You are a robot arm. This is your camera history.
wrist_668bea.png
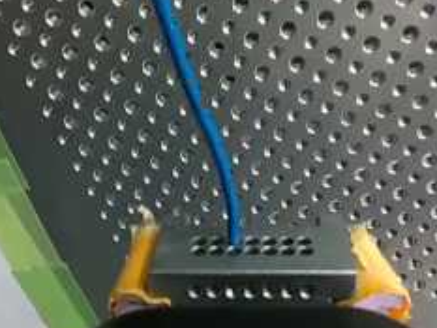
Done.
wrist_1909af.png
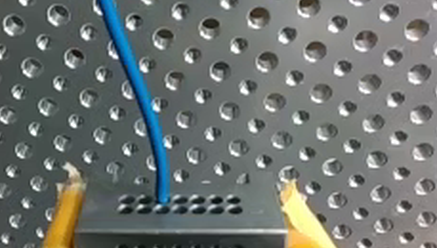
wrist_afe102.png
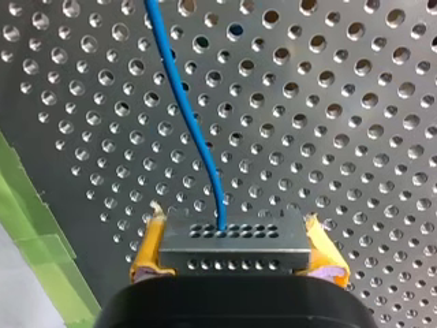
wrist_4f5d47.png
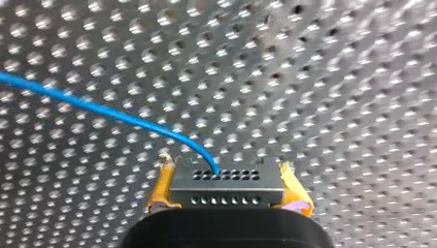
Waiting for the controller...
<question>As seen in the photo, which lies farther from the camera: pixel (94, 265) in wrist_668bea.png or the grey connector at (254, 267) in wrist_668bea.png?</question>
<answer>pixel (94, 265) in wrist_668bea.png</answer>
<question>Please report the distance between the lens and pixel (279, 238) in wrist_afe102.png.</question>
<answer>115 millimeters</answer>
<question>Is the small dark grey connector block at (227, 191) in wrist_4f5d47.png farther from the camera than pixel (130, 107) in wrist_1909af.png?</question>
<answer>nope</answer>
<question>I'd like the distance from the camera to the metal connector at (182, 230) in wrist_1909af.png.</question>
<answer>111 millimeters</answer>
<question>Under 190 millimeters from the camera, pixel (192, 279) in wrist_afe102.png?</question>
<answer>yep</answer>
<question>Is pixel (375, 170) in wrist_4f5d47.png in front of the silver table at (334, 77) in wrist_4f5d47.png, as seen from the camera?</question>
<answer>nope</answer>
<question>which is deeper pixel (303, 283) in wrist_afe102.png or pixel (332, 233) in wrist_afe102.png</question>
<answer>pixel (332, 233) in wrist_afe102.png</answer>
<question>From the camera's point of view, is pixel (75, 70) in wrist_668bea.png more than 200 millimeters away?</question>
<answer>yep</answer>
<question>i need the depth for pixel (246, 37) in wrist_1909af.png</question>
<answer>241 millimeters</answer>
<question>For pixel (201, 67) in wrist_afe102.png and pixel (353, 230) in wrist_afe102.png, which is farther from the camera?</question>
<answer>pixel (353, 230) in wrist_afe102.png</answer>
